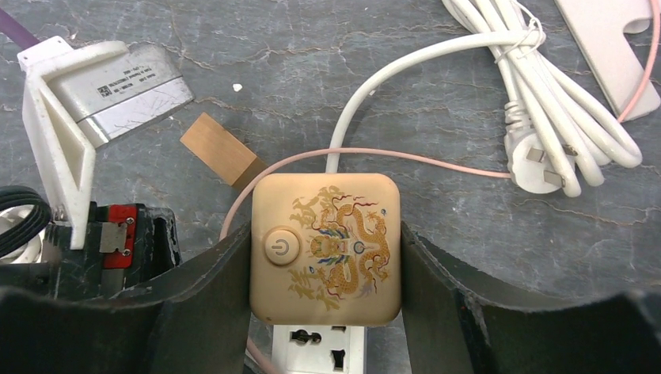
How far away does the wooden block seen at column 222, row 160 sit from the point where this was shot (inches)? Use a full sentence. Seen from the camera, the wooden block seen at column 222, row 160 lies at a depth of 8.4 inches.
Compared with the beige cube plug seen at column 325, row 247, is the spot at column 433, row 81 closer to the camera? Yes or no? no
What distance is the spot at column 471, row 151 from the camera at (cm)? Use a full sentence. Along the camera's viewing axis, the spot at column 471, row 151 is 21.7 centimetres out.
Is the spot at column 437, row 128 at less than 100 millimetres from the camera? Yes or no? no
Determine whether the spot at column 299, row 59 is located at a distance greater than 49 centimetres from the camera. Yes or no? no
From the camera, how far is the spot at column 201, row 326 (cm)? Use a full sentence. The spot at column 201, row 326 lies at roughly 8.4 centimetres from the camera.
